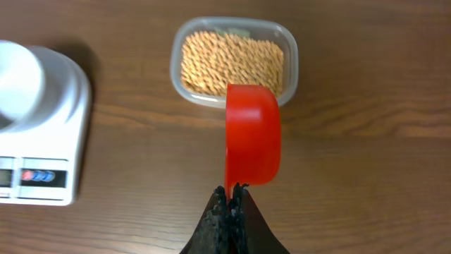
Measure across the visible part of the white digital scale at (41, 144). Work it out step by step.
Actual span ≈ 21.7 cm
Edge pixels: (30, 204), (54, 51)
Apparent span = sqrt((54 - 30)^2 + (204 - 51)^2) = 155 px
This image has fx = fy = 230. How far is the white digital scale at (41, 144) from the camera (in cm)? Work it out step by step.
Distance = focal length * actual span / apparent span = 230 * 21.7 / 155 = 32.2 cm
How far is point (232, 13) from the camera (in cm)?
39.3
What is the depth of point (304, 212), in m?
0.33
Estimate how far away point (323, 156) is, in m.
0.34
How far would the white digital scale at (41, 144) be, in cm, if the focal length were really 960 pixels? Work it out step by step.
Distance = focal length * actual span / apparent span = 960 * 21.7 / 155 = 134.4 cm
